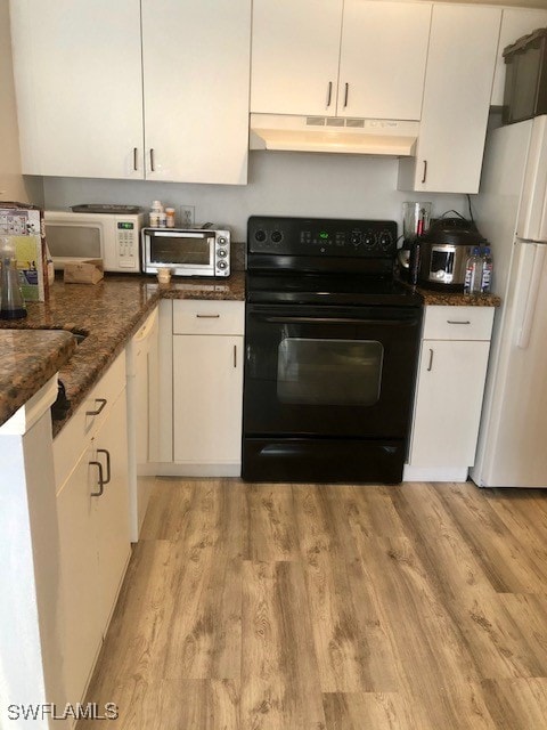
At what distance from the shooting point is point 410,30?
2.60m

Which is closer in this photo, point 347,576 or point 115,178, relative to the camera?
point 347,576

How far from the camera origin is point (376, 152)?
2.66 meters

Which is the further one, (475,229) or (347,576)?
(475,229)

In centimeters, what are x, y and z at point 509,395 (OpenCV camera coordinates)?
(108, 14, 263)

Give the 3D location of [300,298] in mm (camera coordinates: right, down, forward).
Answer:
(117, -292, 2529)

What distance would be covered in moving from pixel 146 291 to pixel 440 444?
1.56 metres

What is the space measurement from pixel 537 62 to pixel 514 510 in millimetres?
1930

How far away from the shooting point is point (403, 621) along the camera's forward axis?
6.30 ft

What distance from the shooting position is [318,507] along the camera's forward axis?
260 cm

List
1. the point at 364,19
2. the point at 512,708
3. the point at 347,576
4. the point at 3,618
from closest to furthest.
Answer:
1. the point at 3,618
2. the point at 512,708
3. the point at 347,576
4. the point at 364,19

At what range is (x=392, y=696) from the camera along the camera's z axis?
163 cm

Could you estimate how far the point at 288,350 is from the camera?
2615mm

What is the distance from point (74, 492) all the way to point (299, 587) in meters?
1.06

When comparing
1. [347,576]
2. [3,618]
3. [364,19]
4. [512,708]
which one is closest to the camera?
[3,618]

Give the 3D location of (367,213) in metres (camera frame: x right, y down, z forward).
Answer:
(0.51, -0.82, 3.14)

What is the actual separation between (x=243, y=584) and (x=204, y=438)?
0.83 m

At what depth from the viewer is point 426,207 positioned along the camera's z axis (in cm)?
310

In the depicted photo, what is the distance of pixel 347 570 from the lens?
84.9 inches

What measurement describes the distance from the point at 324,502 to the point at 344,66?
6.51 feet

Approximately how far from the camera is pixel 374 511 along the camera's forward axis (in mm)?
2576

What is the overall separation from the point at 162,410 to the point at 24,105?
1.50m

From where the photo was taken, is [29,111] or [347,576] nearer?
[347,576]
